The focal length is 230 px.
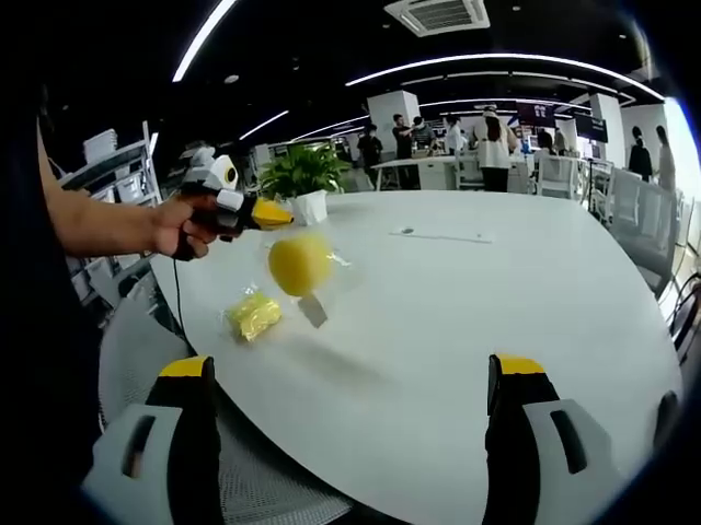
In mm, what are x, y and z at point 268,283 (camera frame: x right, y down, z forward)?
(-203, 64, 537)

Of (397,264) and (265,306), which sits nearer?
(265,306)

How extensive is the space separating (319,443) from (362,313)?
0.226 meters

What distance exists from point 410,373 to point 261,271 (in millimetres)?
491

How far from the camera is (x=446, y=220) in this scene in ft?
2.244

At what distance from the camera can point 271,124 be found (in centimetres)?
530.3

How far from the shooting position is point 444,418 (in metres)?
0.185

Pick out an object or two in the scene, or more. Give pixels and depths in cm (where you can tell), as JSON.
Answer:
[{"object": "vent", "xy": [436, 15]}, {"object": "big round white desk", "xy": [460, 328], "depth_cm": 29.4}, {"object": "yellow ball", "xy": [299, 264], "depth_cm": 25.5}, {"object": "green plant", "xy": [302, 170], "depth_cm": 81.3}, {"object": "white pot", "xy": [313, 207], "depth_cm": 90.7}]

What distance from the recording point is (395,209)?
894mm

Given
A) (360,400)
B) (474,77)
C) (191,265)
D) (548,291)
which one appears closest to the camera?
(360,400)

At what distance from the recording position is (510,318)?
0.913 ft

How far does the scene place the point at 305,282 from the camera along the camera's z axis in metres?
0.259

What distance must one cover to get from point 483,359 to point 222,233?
0.388 m

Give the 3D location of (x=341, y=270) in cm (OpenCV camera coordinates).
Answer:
(-2.5, 2.9, 52.5)

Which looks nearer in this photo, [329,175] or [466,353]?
[466,353]

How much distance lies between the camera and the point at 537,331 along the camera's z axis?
9.36 inches

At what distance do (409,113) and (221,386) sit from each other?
6.088 m

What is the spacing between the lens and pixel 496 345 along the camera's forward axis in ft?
0.813
